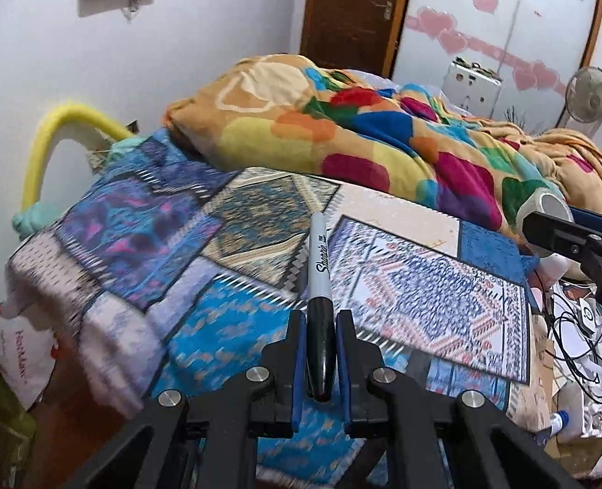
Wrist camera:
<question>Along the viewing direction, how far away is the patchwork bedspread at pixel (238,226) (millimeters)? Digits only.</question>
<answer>414</answer>
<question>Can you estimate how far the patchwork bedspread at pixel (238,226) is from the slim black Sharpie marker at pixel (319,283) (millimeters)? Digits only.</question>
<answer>299</answer>
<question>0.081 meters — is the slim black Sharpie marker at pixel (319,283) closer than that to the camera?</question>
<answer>No.</answer>
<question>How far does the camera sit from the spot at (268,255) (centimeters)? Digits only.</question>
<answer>37.7</answer>
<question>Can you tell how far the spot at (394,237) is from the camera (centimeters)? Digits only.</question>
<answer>41.3</answer>
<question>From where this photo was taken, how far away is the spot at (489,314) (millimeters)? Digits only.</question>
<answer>322</answer>
